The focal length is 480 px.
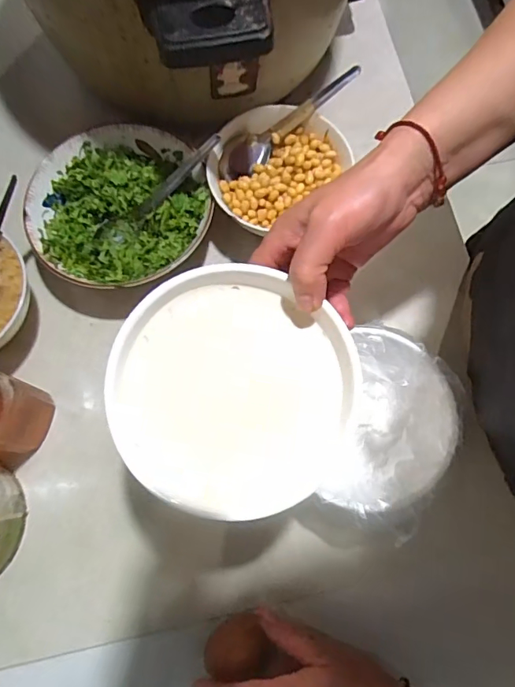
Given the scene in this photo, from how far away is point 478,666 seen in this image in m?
0.400

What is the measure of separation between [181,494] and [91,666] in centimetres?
25.4

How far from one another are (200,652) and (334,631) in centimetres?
11.7

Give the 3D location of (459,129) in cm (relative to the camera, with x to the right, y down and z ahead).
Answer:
(12.1, -12.8, 28.5)

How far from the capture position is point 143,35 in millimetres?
394

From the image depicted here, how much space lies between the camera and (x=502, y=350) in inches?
11.85

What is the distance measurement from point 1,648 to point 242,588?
0.207m

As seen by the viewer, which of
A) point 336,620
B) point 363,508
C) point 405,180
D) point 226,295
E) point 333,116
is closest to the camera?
point 405,180

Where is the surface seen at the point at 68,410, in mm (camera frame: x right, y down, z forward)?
(-185, 65, 468)

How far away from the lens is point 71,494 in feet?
1.465

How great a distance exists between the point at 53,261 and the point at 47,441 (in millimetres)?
172

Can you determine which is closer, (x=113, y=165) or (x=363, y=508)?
(x=363, y=508)

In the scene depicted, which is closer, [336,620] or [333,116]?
[336,620]

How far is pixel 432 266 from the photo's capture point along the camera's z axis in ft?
1.686

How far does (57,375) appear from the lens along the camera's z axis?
0.469m

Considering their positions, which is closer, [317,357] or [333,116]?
[317,357]

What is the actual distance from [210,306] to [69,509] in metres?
0.264

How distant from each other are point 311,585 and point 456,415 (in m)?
0.197

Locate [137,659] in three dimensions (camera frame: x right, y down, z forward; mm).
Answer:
(-103, 271, 408)

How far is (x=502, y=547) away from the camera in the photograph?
1.397 ft

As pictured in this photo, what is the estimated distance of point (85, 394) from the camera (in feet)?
1.568

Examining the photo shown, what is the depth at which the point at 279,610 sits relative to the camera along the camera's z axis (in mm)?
416

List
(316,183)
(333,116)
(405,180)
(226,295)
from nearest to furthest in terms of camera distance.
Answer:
(405,180) < (226,295) < (316,183) < (333,116)
